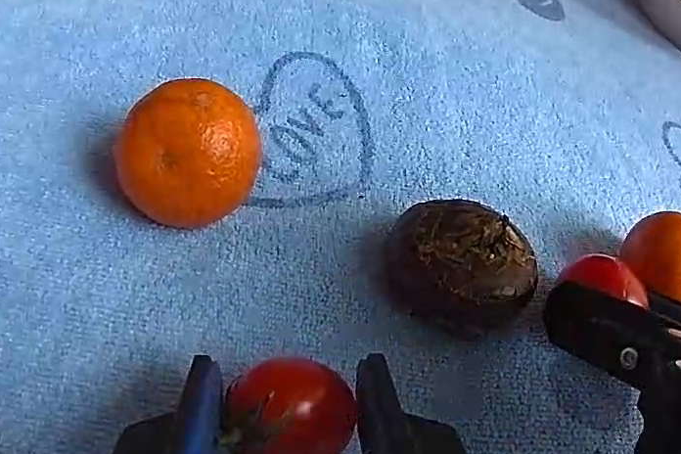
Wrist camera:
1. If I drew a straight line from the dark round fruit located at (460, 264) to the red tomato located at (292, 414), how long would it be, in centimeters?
Roughly 6.3 cm.
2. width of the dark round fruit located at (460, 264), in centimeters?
About 4.2 cm, judging by the image.
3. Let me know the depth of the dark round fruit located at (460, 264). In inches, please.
It's about 5.9 in away.
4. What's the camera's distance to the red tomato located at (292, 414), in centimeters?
Its depth is about 11.1 cm.
